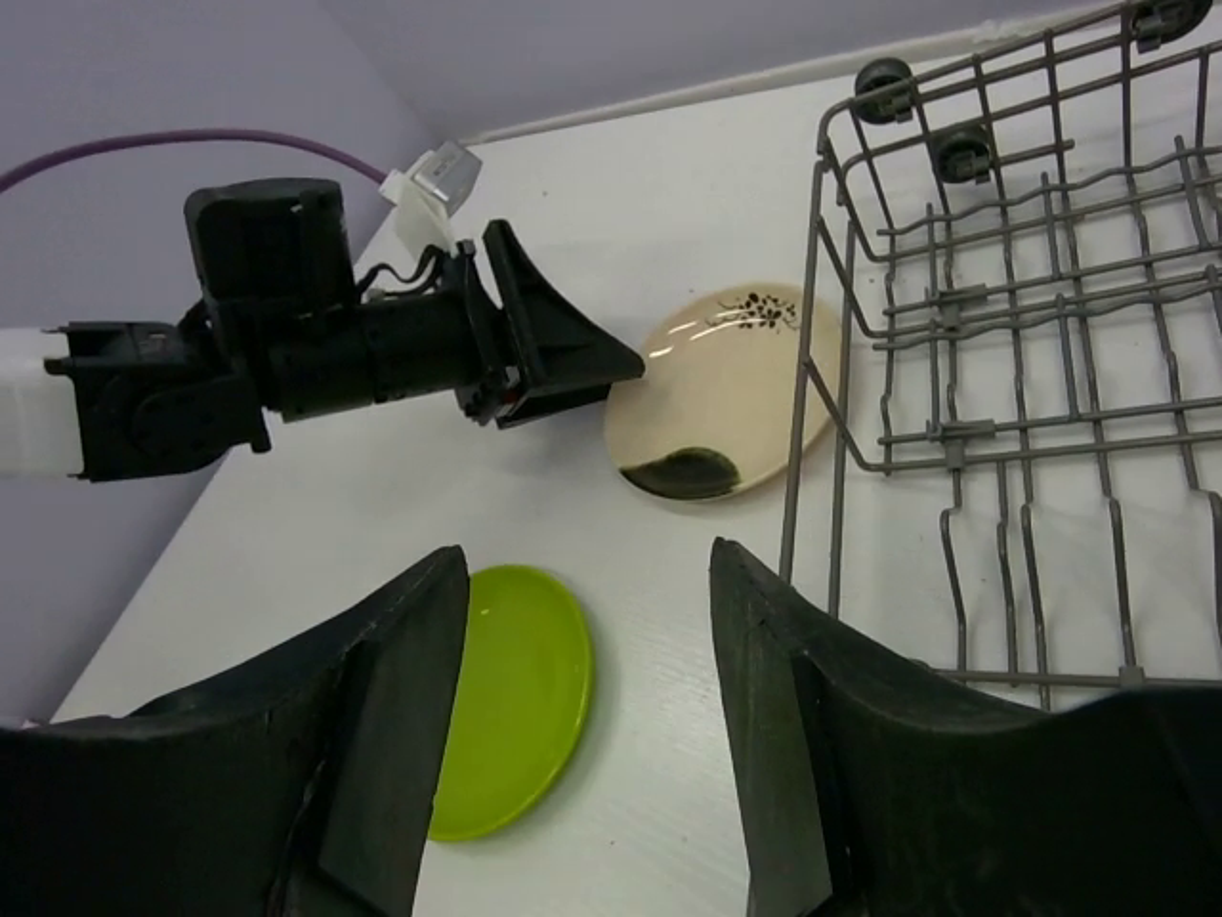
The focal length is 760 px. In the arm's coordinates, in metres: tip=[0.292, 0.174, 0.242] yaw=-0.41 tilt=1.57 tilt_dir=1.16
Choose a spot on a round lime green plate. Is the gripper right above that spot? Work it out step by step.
Round lime green plate: at (527, 658)
Going straight down, the gripper lands at: (883, 819)
Gap right in the picture: about -0.170 m
Gap up in the picture: about 0.106 m
Picture right, in the arm's axes = (cos(yaw), sin(yaw)) = (cos(-0.41), sin(-0.41)) = (0.917, -0.399)
Picture up, in the arm's axes = (-sin(yaw), cos(yaw)) = (0.399, 0.917)
Move = gap right * picture right + gap up * picture up = -0.170 * (0.917, -0.399) + 0.106 * (0.399, 0.917) = (-0.114, 0.165) m
Target = tip + move = (0.292, 0.174) + (-0.114, 0.165) = (0.178, 0.339) m
Distance to move = sqrt((-0.114)^2 + 0.165^2) = 0.201 m
Lined up (within 0.02 m)? 0.201 >= 0.02, so no
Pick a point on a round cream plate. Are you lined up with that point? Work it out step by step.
Round cream plate: at (697, 430)
Going straight down, the gripper lands at: (883, 819)
Gap right in the picture: about -0.055 m
Gap up in the picture: about 0.218 m
Picture right, in the arm's axes = (cos(yaw), sin(yaw)) = (cos(-0.41), sin(-0.41)) = (0.917, -0.399)
Picture up, in the arm's axes = (-sin(yaw), cos(yaw)) = (0.399, 0.917)
Move = gap right * picture right + gap up * picture up = -0.055 * (0.917, -0.399) + 0.218 * (0.399, 0.917) = (0.037, 0.222) m
Target = tip + move = (0.292, 0.174) + (0.037, 0.222) = (0.329, 0.396) m
Distance to move = sqrt(0.037^2 + 0.222^2) = 0.225 m
Lined up (within 0.02 m)? 0.225 >= 0.02, so no
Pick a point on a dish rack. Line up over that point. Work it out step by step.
Dish rack: at (1062, 138)
Going straight down, the gripper lands at: (883, 819)
Gap right in the picture: about 0.181 m
Gap up in the picture: about 0.316 m
Picture right, in the arm's axes = (cos(yaw), sin(yaw)) = (cos(-0.41), sin(-0.41)) = (0.917, -0.399)
Picture up, in the arm's axes = (-sin(yaw), cos(yaw)) = (0.399, 0.917)
Move = gap right * picture right + gap up * picture up = 0.181 * (0.917, -0.399) + 0.316 * (0.399, 0.917) = (0.292, 0.218) m
Target = tip + move = (0.292, 0.174) + (0.292, 0.218) = (0.584, 0.392) m
Distance to move = sqrt(0.292^2 + 0.218^2) = 0.364 m
Lined up before the move (within 0.02 m)? 0.364 >= 0.02, so no
